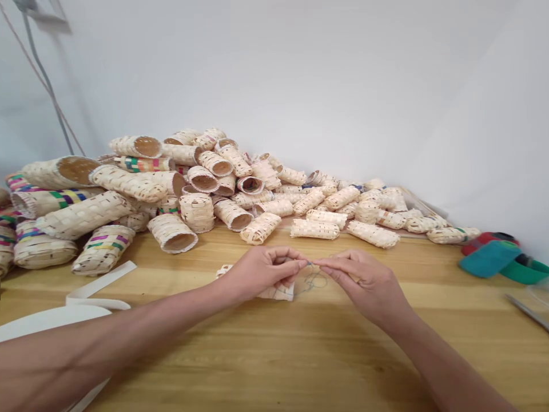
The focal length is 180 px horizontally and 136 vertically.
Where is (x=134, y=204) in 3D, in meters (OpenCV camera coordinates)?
(-0.311, -0.005, 0.420)

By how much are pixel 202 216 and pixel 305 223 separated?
232mm

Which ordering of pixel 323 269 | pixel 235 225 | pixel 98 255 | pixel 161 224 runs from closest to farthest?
pixel 323 269, pixel 98 255, pixel 161 224, pixel 235 225

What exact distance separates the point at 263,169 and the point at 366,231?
0.352m

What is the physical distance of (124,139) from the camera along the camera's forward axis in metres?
0.402

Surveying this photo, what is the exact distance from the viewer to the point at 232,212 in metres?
0.421

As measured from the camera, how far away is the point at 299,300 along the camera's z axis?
0.914 feet

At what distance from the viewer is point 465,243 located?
0.460 metres

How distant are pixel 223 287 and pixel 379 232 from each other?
378mm

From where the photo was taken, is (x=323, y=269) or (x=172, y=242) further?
(x=172, y=242)

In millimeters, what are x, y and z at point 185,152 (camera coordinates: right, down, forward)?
(-225, -181, 474)

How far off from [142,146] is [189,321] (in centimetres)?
49.9

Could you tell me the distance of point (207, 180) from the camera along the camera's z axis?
0.512m

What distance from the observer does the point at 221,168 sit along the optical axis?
0.515 metres

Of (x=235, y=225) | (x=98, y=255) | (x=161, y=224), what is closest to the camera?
(x=98, y=255)

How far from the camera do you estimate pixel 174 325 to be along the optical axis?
0.173 m

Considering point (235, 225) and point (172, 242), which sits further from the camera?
point (235, 225)

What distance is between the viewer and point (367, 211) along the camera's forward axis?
1.507 feet

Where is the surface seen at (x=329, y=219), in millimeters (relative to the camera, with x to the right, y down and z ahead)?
(149, 47, 477)

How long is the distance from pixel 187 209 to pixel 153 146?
22.6 centimetres

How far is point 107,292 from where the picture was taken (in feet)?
0.890

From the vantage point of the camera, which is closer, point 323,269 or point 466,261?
point 323,269

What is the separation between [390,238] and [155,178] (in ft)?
1.821
